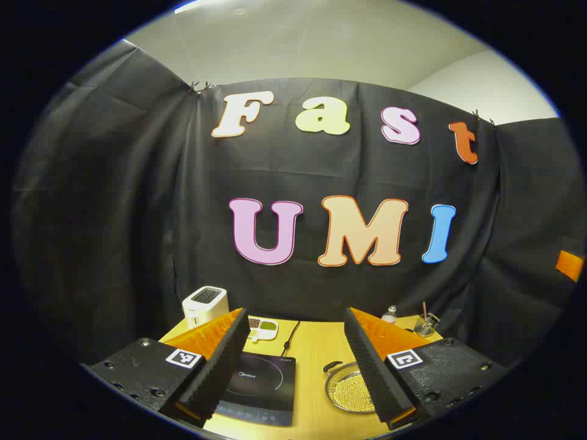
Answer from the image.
the white appliance near x=205, y=305 depth (from camera) - 57 cm.
farther from lens, point x=255, y=294 or the counter near x=313, y=354 - Point x=255, y=294.
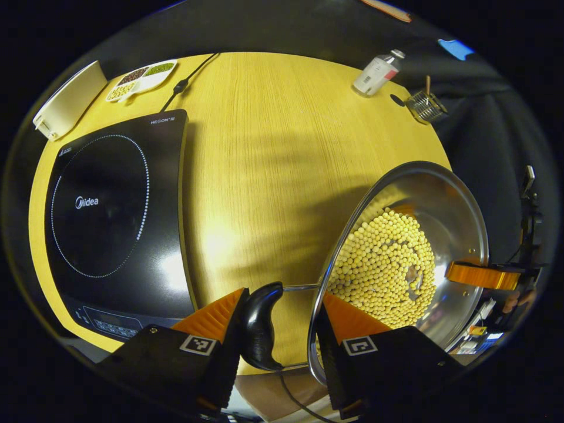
point x=158, y=263 depth (from camera) - 16 cm.
farther from lens, the wooden table near x=281, y=147 or the black side handle near x=260, y=329 - The wooden table.
